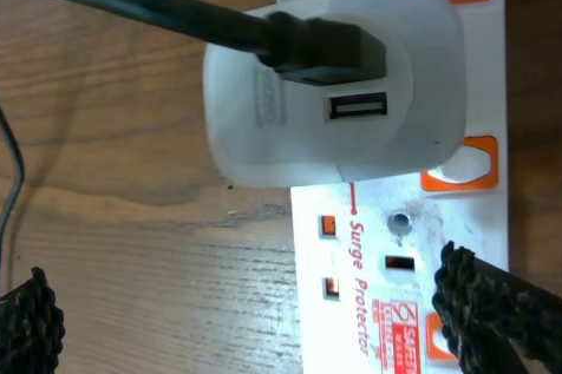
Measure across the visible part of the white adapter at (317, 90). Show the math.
Actual size ≈ 6.6 cm
Edges: (204, 99), (465, 79)
Size in the image = √((465 − 204)² + (99 − 79)²) = 262 px
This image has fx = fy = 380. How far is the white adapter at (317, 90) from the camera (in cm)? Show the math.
Distance = focal length × actual size ÷ size in the image = 380 × 6.6 ÷ 262 = 9.6 cm
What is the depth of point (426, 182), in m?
0.114
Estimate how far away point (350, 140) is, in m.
0.091
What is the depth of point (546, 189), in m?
0.122
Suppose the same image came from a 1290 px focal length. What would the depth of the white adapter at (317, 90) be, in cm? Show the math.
Distance = focal length × actual size ÷ size in the image = 1290 × 6.6 ÷ 262 = 32.5 cm
